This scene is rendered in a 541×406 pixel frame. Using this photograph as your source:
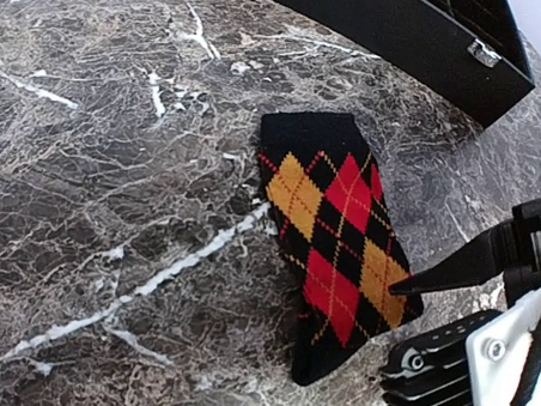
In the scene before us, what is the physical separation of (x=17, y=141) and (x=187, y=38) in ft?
0.490

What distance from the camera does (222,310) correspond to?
21.2 cm

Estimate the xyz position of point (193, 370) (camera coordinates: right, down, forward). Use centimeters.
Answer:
(-3.8, 8.4, 19.2)

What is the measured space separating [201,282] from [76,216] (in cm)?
7.8

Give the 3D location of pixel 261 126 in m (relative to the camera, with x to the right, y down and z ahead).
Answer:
(-0.006, -0.051, 0.273)

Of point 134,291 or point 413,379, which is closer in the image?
point 413,379

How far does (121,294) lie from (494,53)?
358mm

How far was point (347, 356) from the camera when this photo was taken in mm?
220

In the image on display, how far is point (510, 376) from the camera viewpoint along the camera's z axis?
10.5 cm

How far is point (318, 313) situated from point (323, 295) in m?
0.012

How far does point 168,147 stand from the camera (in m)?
0.245

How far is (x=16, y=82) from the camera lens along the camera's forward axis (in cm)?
22.7

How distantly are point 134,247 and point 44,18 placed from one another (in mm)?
198

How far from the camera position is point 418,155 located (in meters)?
0.327

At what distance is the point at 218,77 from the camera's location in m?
0.286

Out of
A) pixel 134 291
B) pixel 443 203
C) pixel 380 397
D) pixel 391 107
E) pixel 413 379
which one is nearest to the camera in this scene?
pixel 413 379

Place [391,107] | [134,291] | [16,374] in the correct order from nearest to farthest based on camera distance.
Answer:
[16,374], [134,291], [391,107]

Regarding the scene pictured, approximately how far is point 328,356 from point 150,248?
11.4 centimetres

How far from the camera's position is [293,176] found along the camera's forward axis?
260 mm

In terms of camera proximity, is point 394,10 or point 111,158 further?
point 394,10

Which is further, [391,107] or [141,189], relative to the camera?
[391,107]

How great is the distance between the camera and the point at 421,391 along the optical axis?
0.114m

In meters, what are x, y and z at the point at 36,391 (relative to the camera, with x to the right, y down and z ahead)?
(-0.110, 0.089, 0.159)
